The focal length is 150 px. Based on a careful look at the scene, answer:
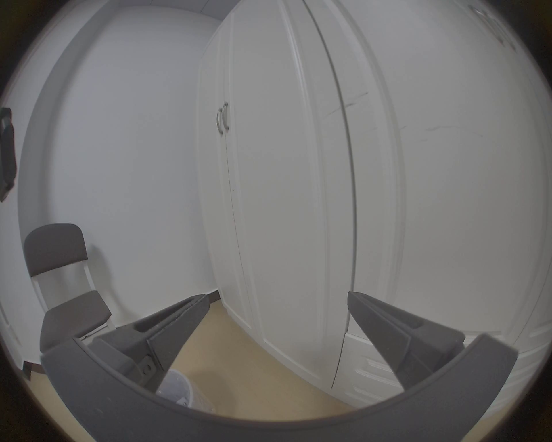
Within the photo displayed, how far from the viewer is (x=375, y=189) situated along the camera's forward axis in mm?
198

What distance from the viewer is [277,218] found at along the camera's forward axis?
1.201 feet

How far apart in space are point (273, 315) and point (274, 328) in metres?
0.07

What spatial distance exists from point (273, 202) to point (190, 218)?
815 mm

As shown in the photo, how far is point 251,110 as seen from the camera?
35.7 centimetres

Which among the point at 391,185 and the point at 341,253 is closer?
the point at 391,185

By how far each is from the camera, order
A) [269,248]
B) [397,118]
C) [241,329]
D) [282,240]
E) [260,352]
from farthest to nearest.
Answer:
1. [241,329]
2. [260,352]
3. [269,248]
4. [282,240]
5. [397,118]

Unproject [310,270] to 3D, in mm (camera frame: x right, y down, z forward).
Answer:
(77, 109, 320)

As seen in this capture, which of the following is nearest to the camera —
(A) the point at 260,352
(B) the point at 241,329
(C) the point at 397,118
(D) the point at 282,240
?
(C) the point at 397,118

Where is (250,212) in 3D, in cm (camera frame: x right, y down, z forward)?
(-7.6, -2.9, 44.3)

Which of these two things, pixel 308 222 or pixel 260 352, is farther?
pixel 260 352

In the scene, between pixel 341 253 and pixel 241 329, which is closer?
pixel 341 253

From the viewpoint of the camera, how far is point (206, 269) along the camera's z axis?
102.3cm

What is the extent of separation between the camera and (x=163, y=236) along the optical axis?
2.670 feet

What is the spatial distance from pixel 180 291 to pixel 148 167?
2.793 feet

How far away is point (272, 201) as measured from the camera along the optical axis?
0.36m

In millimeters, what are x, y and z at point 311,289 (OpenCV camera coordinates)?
(84, 159, 326)

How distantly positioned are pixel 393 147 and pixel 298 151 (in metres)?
0.17

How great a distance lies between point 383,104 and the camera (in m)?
0.15

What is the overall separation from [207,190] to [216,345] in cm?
84.8

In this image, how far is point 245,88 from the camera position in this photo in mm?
354

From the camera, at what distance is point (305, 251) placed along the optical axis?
32.1 centimetres

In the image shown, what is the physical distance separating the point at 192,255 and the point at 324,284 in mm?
955
